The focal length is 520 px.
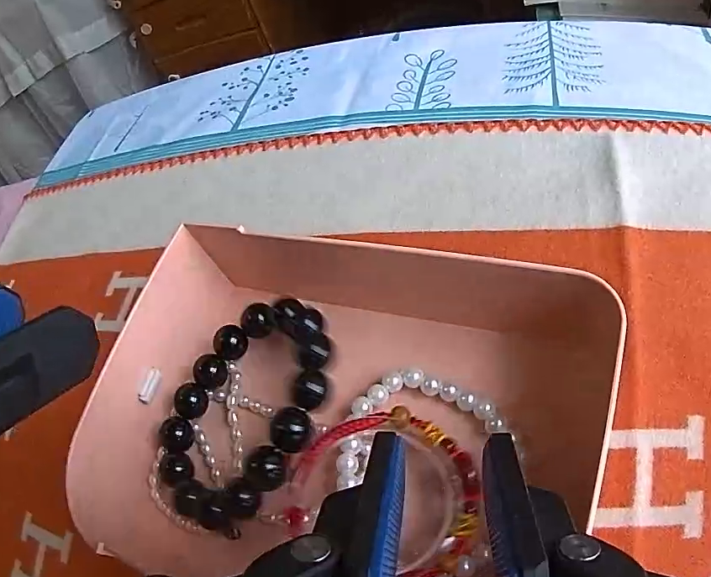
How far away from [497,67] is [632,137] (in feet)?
0.346

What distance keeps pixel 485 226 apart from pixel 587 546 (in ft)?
0.562

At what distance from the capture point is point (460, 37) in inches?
13.01

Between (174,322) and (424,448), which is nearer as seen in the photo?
(424,448)

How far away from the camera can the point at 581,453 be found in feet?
0.438

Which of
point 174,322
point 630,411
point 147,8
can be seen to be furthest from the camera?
point 147,8

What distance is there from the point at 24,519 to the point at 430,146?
0.301 m

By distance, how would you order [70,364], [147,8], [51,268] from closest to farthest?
[70,364]
[51,268]
[147,8]

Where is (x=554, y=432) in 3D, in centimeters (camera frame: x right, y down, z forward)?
(6.6, 4.8, 15.9)

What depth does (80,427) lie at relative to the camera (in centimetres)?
17.2

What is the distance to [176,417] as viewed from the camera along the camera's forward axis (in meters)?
0.199

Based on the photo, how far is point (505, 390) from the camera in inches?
6.99

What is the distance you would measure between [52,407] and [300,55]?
305 millimetres

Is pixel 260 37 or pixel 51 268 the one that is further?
pixel 260 37

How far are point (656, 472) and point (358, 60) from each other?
12.60 inches

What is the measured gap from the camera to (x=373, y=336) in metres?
0.208

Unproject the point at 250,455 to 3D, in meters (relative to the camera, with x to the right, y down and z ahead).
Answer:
(-0.040, 0.060, 0.181)

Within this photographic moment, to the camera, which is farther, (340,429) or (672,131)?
(672,131)

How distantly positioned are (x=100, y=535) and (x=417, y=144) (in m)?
0.237

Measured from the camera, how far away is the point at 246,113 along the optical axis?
0.348m

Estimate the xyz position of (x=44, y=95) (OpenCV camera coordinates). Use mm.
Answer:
(-891, -545, 1187)

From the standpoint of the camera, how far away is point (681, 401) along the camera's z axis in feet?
0.508

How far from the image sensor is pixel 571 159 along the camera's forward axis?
23.3cm
